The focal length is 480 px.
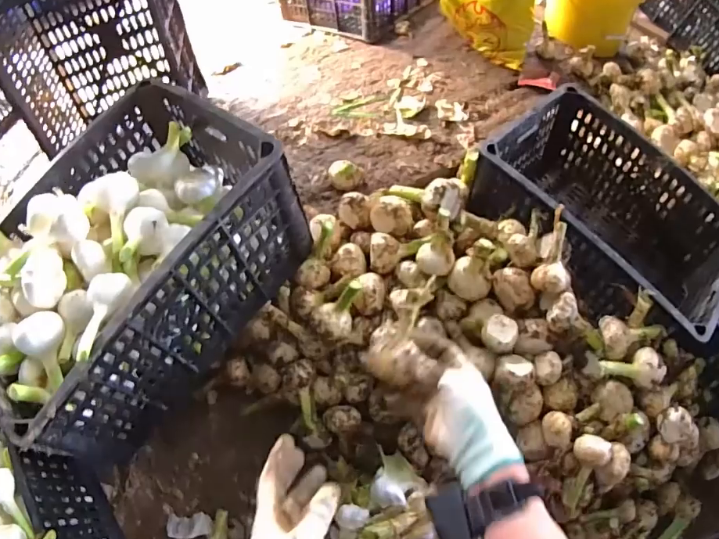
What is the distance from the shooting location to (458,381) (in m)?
0.456

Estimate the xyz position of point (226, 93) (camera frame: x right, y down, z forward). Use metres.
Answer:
(-0.278, -0.386, 0.963)

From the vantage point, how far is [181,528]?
2.088 feet

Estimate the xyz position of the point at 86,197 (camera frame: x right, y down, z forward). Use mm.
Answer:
(-346, -103, 544)

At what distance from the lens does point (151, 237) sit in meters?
0.520

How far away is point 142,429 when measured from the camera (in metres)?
0.598

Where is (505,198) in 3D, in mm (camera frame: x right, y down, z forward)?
(236, -120, 757)

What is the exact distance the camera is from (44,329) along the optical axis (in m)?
0.438

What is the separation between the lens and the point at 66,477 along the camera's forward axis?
560mm

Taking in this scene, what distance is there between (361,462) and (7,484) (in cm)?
49.6

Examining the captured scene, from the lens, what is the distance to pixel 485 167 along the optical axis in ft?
2.333

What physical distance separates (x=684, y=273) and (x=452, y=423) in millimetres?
682

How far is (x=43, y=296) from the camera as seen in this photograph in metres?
0.455

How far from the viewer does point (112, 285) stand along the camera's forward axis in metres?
0.464

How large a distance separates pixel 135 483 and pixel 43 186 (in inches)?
18.94
